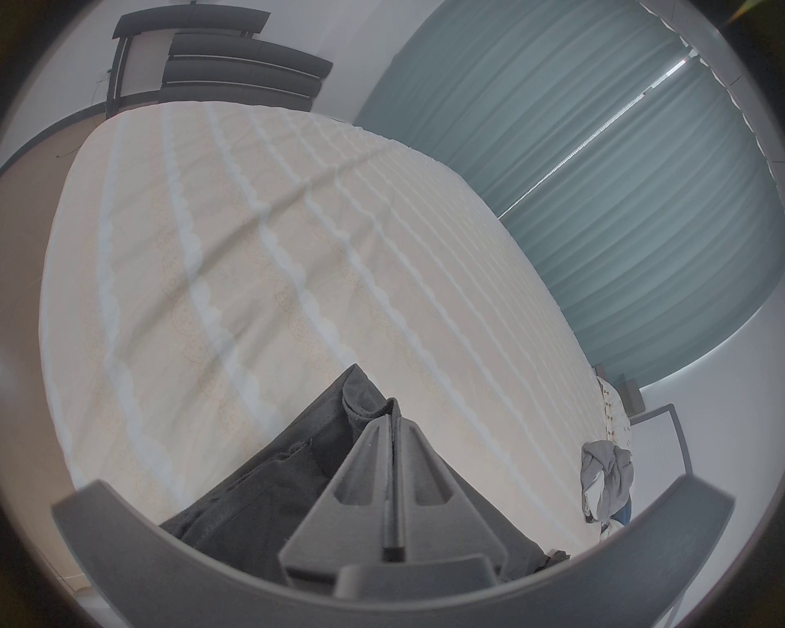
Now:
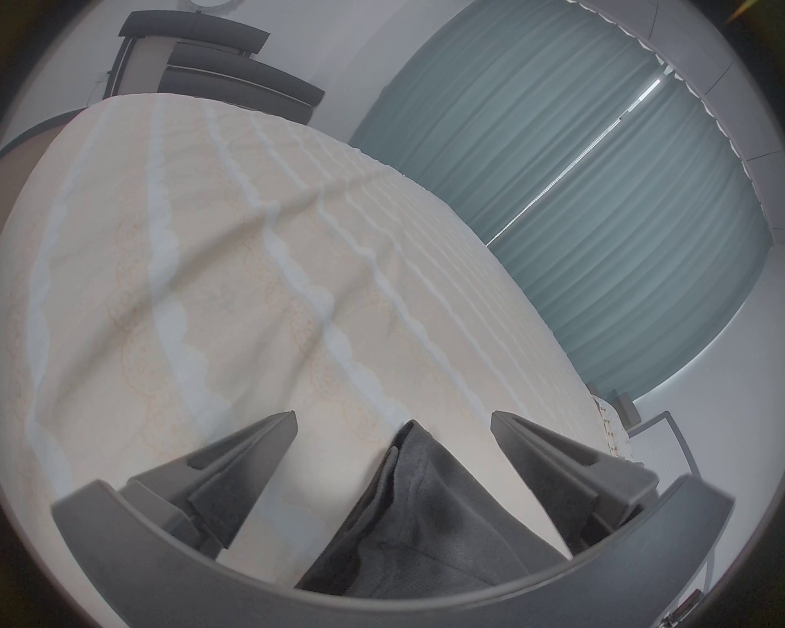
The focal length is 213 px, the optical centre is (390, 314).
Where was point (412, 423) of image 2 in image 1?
[357, 363]
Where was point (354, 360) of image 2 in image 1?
[319, 316]
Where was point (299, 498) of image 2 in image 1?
[269, 396]
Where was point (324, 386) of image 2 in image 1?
[294, 331]
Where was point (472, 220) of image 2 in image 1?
[486, 191]
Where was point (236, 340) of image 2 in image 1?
[240, 302]
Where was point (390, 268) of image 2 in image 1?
[365, 246]
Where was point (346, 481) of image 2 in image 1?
[301, 391]
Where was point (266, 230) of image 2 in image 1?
[261, 225]
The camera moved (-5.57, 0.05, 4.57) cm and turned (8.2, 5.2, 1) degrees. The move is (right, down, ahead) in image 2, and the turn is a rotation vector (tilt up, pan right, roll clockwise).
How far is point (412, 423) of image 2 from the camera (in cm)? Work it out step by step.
In image 1: (357, 363)
Lens distortion: too large to triangulate
Depth by eye ≈ 11.9 cm
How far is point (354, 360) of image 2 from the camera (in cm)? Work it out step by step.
In image 1: (319, 316)
Lens distortion: small
Without the rotation = (319, 316) rotated by (-8.2, -5.2, -1) degrees = (296, 349)
Shift in x = 296 - 354 = -58 px
Pixels from centre = 296 - 390 = -94 px
Depth = (focal length * move right - pixels from centre * move ahead) / shift = (213 * (-5.57) - (-94) * 4.57) / (-58) = (-1186.41 - (-429.58)) / (-58) = -756.83 / (-58) = 13.0 cm
